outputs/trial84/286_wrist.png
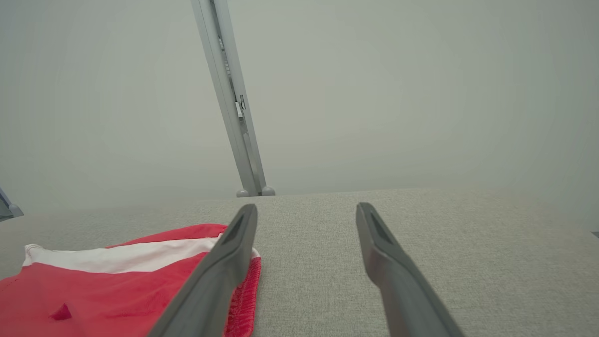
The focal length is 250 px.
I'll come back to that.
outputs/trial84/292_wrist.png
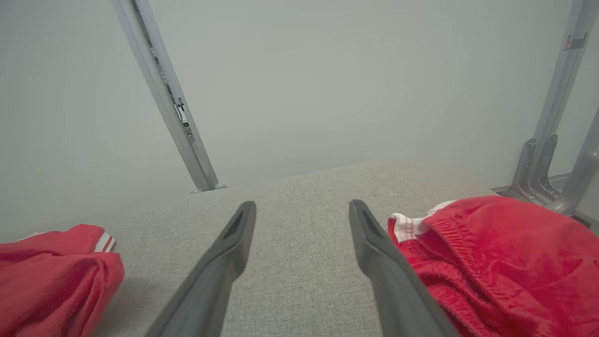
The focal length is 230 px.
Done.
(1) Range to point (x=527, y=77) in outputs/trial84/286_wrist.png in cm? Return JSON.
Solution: {"answer_cm": 51.8}
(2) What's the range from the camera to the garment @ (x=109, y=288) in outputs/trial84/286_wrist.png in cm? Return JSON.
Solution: {"answer_cm": 20.3}
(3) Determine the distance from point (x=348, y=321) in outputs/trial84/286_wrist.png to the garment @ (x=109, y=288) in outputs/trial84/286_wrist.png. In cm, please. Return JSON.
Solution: {"answer_cm": 20.5}
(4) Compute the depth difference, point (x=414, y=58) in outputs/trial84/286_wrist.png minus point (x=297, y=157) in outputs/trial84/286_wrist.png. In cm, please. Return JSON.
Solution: {"answer_cm": -13.6}
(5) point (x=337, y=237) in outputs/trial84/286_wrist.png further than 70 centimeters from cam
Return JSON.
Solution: {"answer": false}
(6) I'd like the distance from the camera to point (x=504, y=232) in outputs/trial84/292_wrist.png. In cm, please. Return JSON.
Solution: {"answer_cm": 17.1}
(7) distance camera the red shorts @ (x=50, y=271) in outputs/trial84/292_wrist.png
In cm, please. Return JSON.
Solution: {"answer_cm": 16.2}
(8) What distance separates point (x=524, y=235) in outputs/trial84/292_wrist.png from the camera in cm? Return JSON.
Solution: {"answer_cm": 16.2}
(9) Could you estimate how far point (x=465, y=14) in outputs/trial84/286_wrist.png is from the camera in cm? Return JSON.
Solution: {"answer_cm": 49.7}
